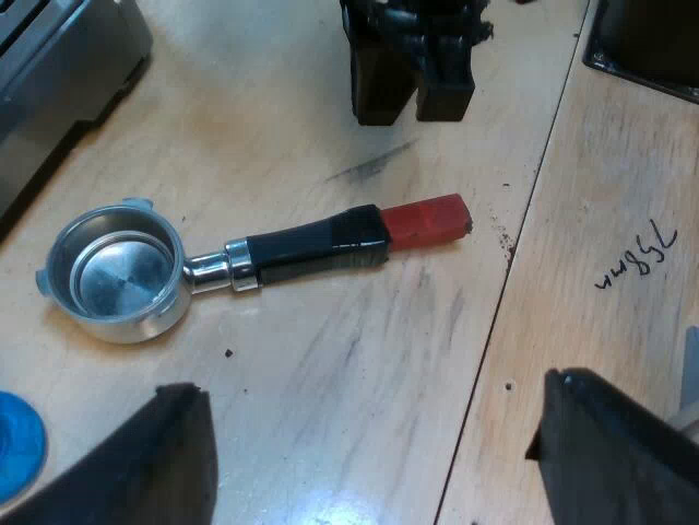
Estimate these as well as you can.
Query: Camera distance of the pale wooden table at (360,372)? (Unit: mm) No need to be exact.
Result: Looks like 328mm.
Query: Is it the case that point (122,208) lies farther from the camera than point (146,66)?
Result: No
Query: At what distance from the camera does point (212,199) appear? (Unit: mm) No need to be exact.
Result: Close to 370mm.
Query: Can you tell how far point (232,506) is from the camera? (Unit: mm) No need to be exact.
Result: 289mm.
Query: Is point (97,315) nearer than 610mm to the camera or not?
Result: Yes
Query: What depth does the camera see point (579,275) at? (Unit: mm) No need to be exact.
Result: 371mm or so.
